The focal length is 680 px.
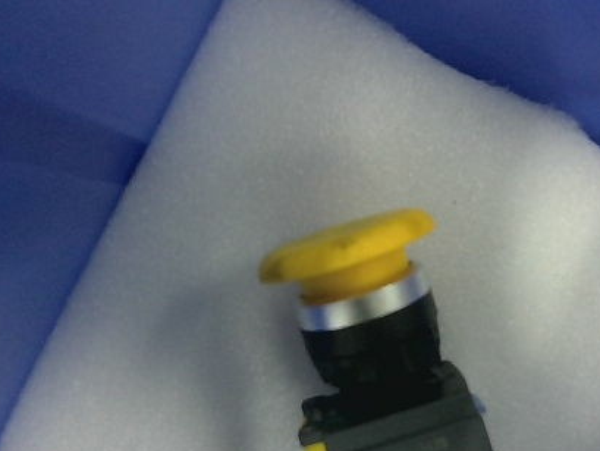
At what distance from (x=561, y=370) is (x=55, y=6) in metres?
0.140

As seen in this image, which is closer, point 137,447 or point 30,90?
point 30,90

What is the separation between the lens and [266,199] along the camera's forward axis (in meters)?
0.175

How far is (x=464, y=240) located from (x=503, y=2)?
5.8cm

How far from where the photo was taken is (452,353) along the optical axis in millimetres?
172

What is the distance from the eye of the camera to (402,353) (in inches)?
5.88

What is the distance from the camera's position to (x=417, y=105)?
0.563 ft

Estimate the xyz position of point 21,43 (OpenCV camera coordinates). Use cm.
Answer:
(-4.1, -2.7, 10.7)

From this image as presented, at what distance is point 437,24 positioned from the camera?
16.6cm

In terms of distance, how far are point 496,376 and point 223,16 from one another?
115mm

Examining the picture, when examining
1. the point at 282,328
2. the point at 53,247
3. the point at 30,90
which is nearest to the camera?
the point at 30,90

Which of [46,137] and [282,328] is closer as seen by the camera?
[46,137]

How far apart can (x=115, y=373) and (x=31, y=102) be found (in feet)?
0.276

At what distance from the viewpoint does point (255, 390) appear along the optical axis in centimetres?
17.6

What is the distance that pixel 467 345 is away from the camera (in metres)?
0.171

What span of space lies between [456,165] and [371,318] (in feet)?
0.162

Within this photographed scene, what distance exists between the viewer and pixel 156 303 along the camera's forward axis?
177 mm

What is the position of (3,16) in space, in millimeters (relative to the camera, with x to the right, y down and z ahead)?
(-41, -29, 100)

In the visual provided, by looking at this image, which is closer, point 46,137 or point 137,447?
point 46,137

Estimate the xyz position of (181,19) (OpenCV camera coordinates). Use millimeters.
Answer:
(-26, -46, 158)

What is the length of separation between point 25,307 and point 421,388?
0.295 feet

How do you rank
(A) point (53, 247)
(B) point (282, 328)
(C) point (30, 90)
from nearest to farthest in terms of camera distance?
(C) point (30, 90), (A) point (53, 247), (B) point (282, 328)

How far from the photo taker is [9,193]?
0.413 feet
